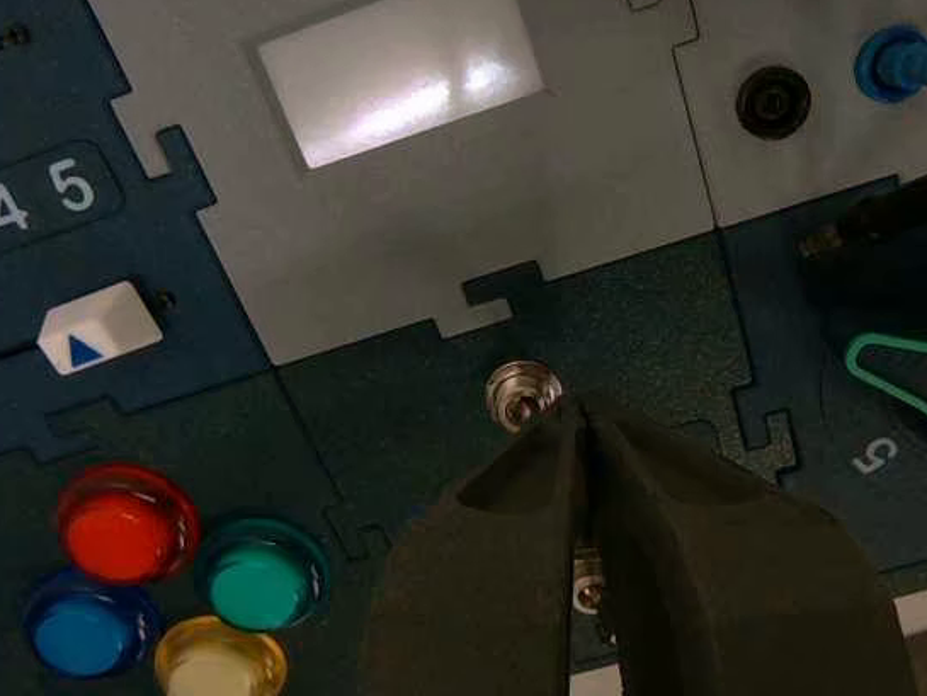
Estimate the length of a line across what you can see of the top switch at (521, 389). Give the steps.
Actual size ~ 1.6 cm
Edges: (490, 412), (550, 370)
Size in the image = sqrt((550 - 490)**2 + (412 - 370)**2) = 73 px
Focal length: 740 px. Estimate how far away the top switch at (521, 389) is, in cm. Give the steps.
Distance from the camera = focal length * actual size / size in the image = 740 * 1.6 / 73 = 16.2 cm
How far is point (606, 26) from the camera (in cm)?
13.6
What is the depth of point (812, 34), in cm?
13.6
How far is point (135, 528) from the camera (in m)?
0.16
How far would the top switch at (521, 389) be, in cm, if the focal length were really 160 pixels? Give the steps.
Distance from the camera = focal length * actual size / size in the image = 160 * 1.6 / 73 = 3.5 cm
